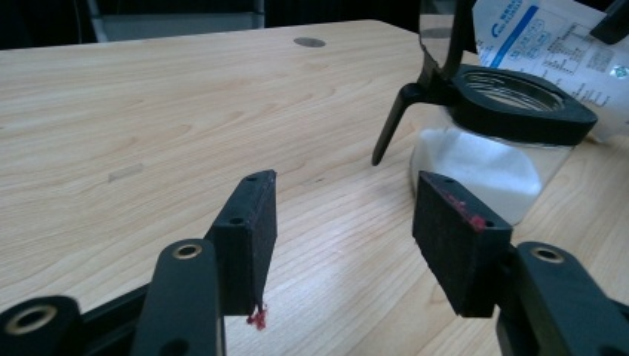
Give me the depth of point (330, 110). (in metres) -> about 0.322 metres
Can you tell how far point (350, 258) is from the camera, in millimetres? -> about 180 millimetres
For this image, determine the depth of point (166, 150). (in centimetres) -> about 23.9 centimetres
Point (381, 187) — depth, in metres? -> about 0.234 metres
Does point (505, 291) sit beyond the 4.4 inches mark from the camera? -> no
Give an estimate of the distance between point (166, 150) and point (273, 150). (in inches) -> about 3.1 inches
